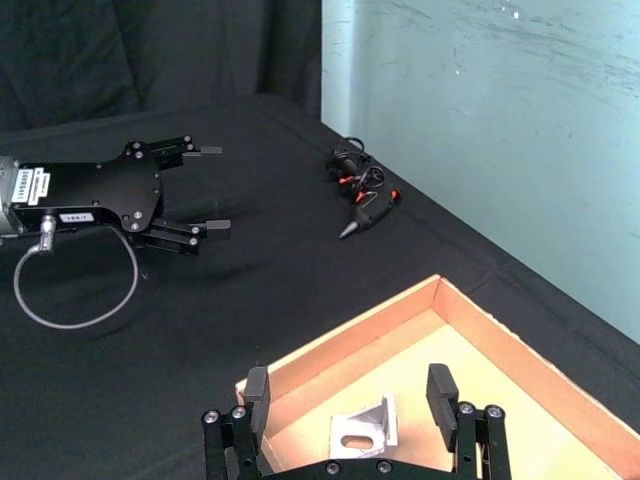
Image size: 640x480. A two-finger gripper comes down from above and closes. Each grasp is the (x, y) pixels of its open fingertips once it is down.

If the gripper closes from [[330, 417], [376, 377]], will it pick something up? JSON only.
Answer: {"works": false, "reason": "misses"}

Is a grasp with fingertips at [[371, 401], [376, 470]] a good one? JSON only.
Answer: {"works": true}

